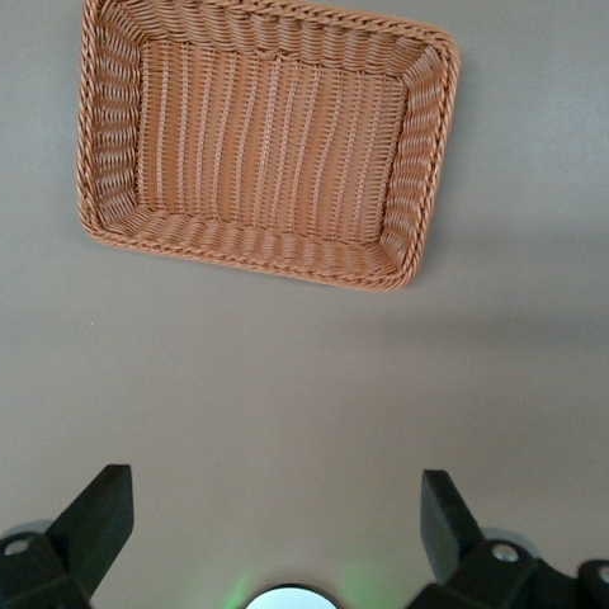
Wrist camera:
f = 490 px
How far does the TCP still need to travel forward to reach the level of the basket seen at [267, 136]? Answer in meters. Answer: 0.366 meters
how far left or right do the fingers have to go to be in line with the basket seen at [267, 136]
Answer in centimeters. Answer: Left: 3.3 centimeters
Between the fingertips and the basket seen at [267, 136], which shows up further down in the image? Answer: The fingertips
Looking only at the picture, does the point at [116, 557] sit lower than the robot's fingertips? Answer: Yes
